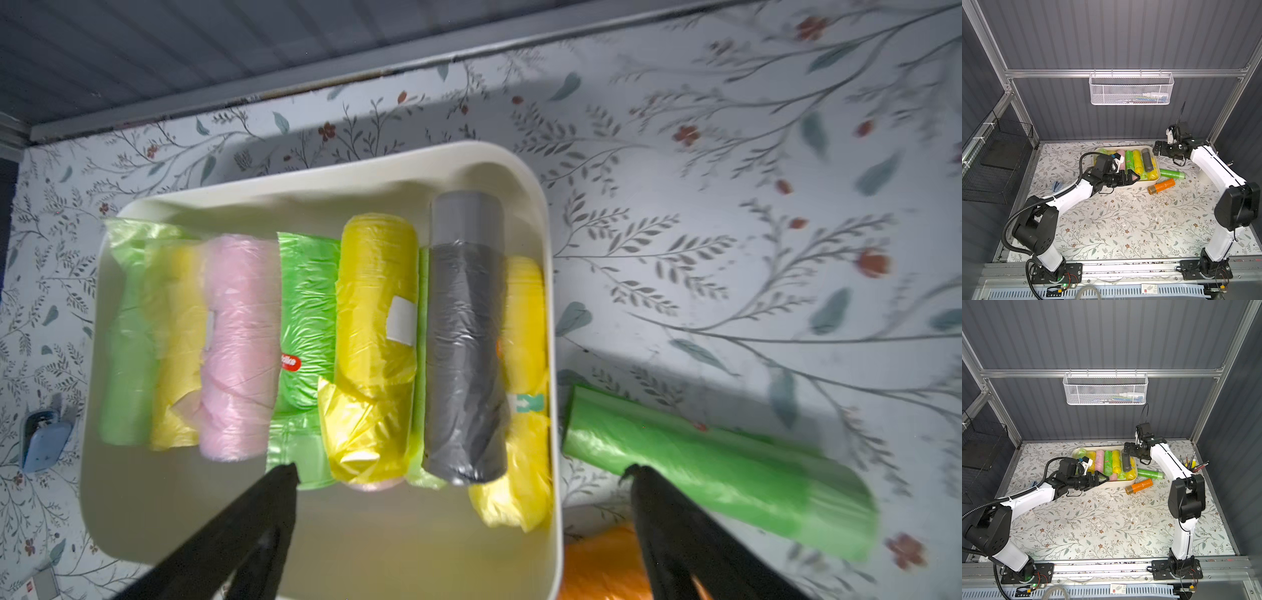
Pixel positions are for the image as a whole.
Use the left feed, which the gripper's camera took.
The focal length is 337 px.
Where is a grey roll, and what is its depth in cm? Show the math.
Pixel: (466, 364)
Opposite edges: (426, 337), (498, 338)
Apparent span = sqrt((498 - 426)^2 + (338 - 337)^2) = 72 px
True span ≈ 4.0 cm
Distance = focal length * true span / apparent span = 337 * 4.0 / 72 = 18.7 cm
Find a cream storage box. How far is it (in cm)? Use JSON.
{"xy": [334, 179], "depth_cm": 23.3}
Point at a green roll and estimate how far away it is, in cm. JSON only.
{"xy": [719, 478], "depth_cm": 18.4}
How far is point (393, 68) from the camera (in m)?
0.310
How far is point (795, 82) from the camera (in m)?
0.218
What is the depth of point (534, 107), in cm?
26.6
